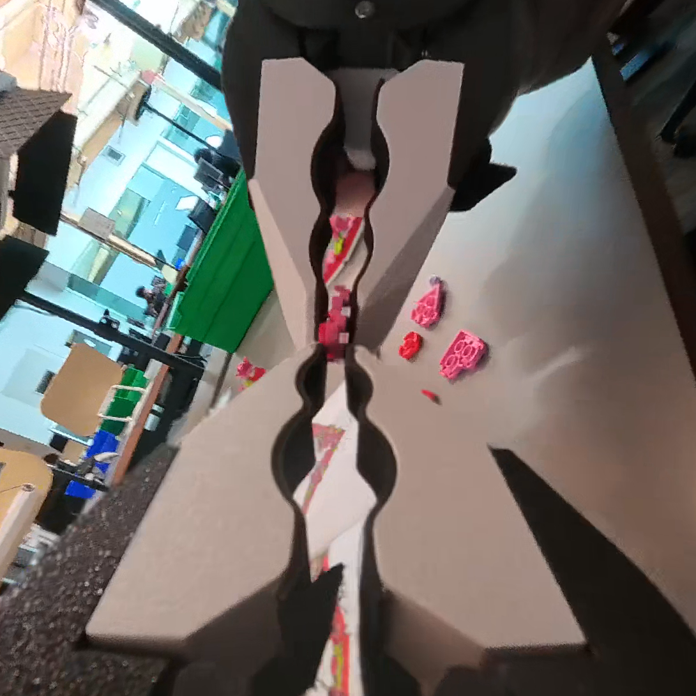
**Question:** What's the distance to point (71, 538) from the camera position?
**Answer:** 7.3 cm

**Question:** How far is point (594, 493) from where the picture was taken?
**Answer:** 15.5 cm

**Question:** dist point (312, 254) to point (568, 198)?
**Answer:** 13.9 cm

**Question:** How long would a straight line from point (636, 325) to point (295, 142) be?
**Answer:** 12.5 cm

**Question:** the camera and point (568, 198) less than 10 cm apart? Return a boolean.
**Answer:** False

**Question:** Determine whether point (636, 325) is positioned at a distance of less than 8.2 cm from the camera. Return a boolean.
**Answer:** False

